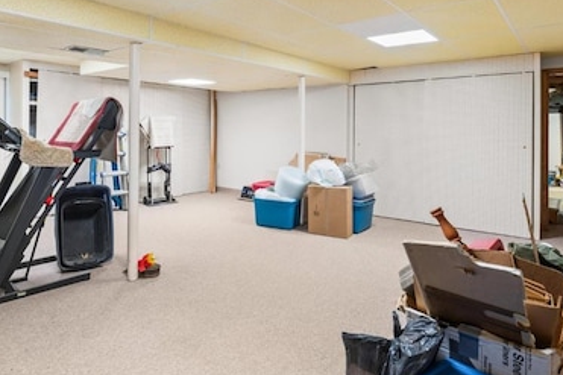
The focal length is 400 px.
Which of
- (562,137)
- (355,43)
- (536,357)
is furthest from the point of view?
(562,137)

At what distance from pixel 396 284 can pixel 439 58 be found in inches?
125

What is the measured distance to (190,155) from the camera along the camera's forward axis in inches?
300

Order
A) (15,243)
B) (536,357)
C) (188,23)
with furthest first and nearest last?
(188,23)
(15,243)
(536,357)

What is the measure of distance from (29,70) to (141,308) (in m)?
4.11

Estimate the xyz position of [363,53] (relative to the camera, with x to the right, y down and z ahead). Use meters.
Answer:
(0.98, -1.66, 4.81)

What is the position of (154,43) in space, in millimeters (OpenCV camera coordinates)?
(-1118, -1261, 3224)

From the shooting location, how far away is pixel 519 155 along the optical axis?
512 centimetres

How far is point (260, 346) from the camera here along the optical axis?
2441mm

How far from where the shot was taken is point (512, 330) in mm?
1322

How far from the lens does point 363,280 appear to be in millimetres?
3542

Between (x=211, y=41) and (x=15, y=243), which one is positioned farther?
(x=211, y=41)

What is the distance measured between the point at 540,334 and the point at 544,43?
4.13m

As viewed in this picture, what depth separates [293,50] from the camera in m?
4.66

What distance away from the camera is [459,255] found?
1268mm

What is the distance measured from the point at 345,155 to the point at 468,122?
1825 millimetres

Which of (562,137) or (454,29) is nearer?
(454,29)

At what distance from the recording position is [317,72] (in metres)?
5.47

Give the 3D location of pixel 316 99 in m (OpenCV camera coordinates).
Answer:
(0.55, -1.51, 6.63)

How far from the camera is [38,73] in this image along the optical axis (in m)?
5.08

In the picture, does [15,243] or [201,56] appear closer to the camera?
[15,243]

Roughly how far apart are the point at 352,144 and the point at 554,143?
7476 mm

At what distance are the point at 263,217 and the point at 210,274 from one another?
1.81m
